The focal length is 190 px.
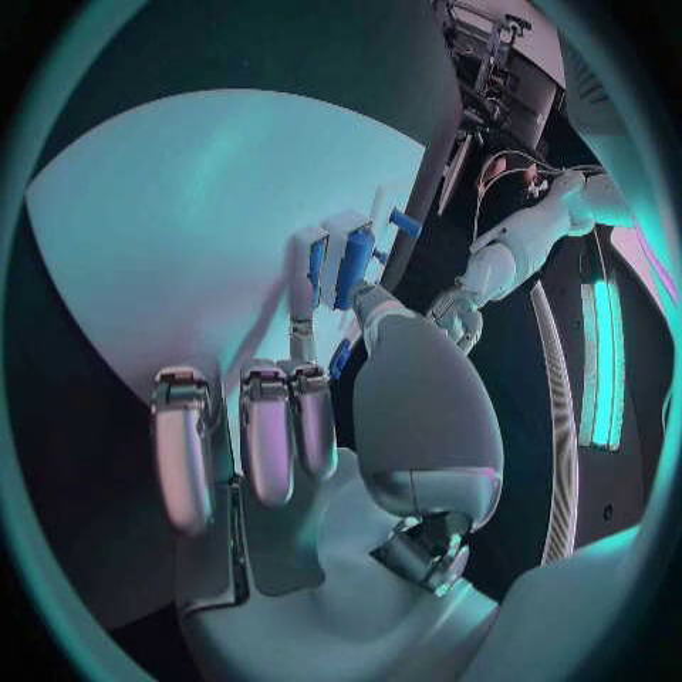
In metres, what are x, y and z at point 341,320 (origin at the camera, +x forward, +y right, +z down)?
(0.296, 0.008, -0.024)

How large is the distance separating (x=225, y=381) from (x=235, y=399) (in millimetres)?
25

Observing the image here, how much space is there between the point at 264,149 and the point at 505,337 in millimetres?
1874

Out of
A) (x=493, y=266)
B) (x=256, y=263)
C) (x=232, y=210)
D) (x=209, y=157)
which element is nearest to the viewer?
(x=209, y=157)

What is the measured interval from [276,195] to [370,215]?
0.431 ft

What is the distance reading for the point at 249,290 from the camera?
105 mm

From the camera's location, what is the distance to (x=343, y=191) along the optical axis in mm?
132

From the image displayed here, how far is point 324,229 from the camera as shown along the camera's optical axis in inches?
5.15

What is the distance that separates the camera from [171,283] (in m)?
0.061

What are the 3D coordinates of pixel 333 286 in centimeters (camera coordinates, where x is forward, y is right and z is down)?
(16.2, -0.3, -3.7)

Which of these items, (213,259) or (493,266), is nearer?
(213,259)

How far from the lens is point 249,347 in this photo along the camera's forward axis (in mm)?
130

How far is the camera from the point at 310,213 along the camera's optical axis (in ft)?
0.384

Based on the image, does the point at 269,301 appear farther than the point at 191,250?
Yes

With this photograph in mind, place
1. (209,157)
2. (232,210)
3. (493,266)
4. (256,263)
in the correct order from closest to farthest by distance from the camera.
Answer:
(209,157)
(232,210)
(256,263)
(493,266)

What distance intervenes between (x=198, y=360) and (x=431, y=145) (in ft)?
1.380

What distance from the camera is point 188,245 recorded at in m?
0.061

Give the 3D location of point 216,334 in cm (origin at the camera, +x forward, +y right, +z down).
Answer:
(9.7, -6.9, -0.2)

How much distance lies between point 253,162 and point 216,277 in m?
0.047

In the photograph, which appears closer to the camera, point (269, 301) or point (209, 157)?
point (209, 157)

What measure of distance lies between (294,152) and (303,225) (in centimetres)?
4.1

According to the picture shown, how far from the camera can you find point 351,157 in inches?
4.64

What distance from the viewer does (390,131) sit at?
0.448ft
